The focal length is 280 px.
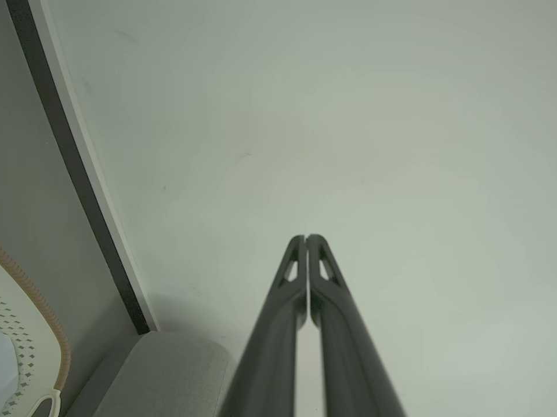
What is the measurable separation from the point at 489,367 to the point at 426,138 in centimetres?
81.1

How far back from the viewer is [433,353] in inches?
31.75

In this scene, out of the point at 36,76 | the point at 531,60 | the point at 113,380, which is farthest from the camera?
the point at 113,380

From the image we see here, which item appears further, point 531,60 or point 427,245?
point 427,245

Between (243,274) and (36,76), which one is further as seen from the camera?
(243,274)

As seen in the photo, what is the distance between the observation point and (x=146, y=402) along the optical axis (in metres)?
0.552

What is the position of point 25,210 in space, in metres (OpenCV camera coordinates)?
(-0.458, 0.004, 0.530)

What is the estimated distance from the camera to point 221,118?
548 millimetres

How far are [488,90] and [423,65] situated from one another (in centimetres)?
12.8

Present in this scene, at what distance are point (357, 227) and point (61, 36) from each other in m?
0.662

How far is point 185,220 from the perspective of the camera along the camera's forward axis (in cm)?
66.6

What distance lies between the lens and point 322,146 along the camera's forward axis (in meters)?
0.554

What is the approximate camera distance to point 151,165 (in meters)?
0.609

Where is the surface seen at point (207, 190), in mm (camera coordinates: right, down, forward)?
(-151, -39, 623)

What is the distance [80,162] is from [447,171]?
2.458ft

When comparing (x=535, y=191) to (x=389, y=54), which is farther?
(x=535, y=191)

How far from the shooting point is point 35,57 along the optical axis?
0.519 m

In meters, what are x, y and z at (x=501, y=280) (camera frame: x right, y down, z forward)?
(0.559, 0.179, 0.651)

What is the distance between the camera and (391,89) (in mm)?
493

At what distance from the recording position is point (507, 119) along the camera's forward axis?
48.7 centimetres

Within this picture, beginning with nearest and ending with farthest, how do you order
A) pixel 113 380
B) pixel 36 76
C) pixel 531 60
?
pixel 531 60 → pixel 36 76 → pixel 113 380

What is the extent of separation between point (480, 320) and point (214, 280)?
73.9 cm

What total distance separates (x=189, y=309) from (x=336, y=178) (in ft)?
1.831
